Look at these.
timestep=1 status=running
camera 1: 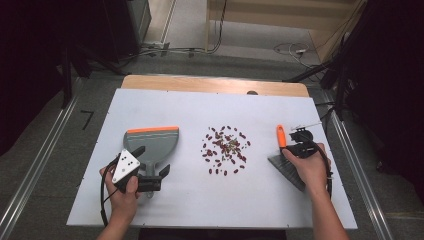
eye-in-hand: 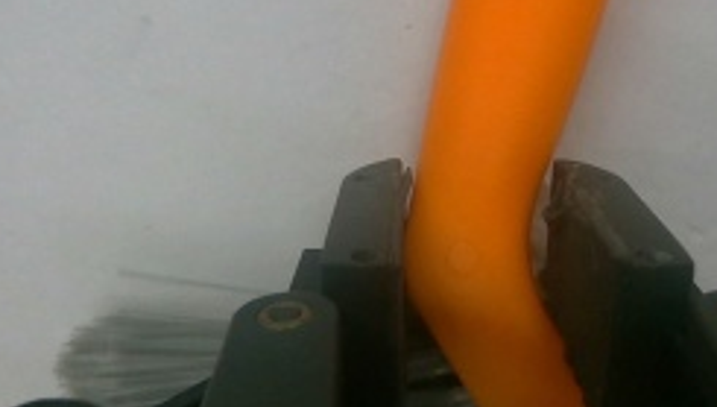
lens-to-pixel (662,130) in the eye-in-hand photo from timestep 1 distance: 10 centimetres
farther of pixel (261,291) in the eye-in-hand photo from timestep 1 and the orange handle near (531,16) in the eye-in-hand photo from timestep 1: pixel (261,291) in the eye-in-hand photo from timestep 1
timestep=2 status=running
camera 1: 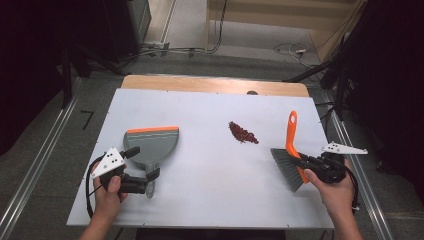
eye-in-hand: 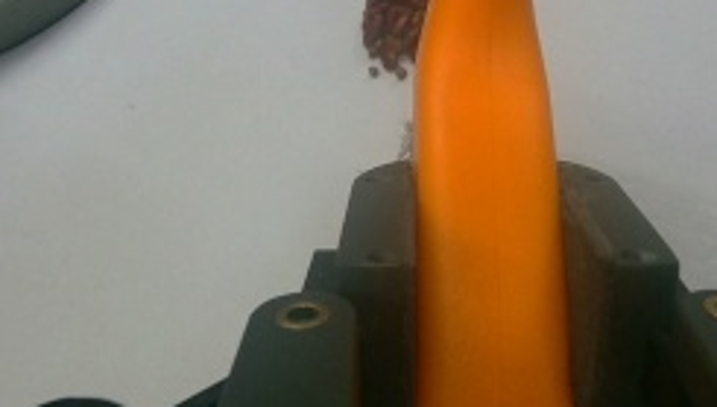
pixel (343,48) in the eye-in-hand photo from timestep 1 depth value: 11 centimetres
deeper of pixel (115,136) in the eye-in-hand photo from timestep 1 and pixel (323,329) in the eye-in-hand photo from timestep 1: pixel (115,136) in the eye-in-hand photo from timestep 1
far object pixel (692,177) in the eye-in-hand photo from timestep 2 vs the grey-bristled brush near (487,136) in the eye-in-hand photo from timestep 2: pixel (692,177) in the eye-in-hand photo from timestep 2
